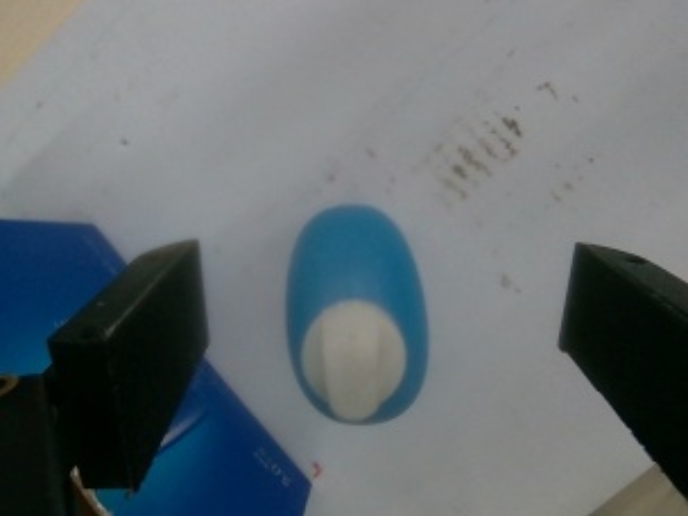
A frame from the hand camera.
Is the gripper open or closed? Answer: Open
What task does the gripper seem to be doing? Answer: It seems to be lining up to pick up the item lying between its jaws.
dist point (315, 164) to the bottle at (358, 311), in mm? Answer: 197
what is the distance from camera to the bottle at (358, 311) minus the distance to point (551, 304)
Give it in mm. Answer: -174
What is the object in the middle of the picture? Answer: It is a blue, egg-shaped plastic item with a round white part at its lower end.
